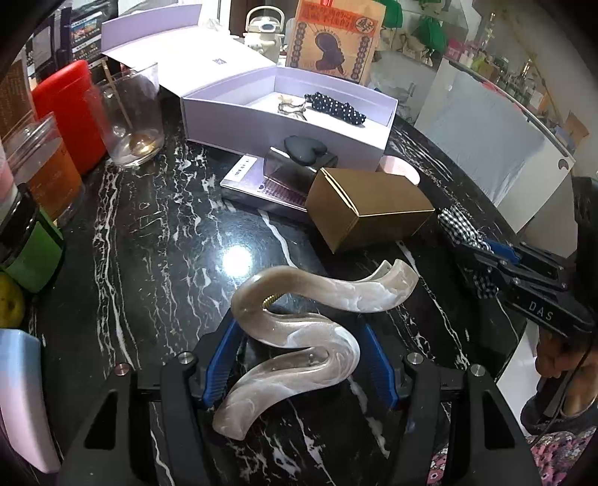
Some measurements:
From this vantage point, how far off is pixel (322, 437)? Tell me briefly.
The range from the camera to pixel (322, 437) is 10.1 cm.
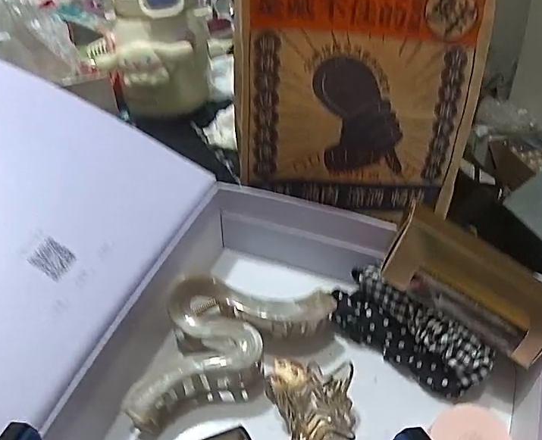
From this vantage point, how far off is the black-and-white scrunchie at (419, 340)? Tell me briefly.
The range from the camera to the black-and-white scrunchie at (419, 340) is 24.2 cm.
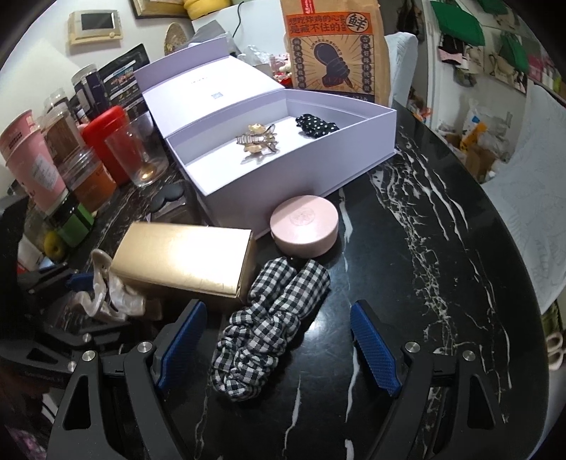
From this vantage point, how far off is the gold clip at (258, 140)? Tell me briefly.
The range from the camera to the gold clip at (258, 140) is 25.6 cm.
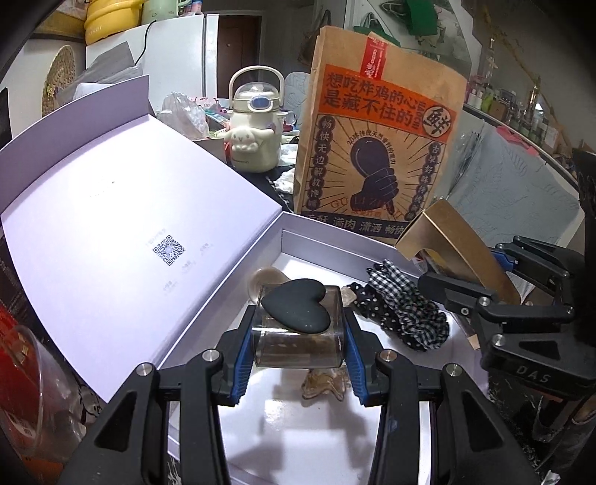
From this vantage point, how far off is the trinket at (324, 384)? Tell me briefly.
The range from the camera to the trinket at (324, 384) is 14.3 cm.
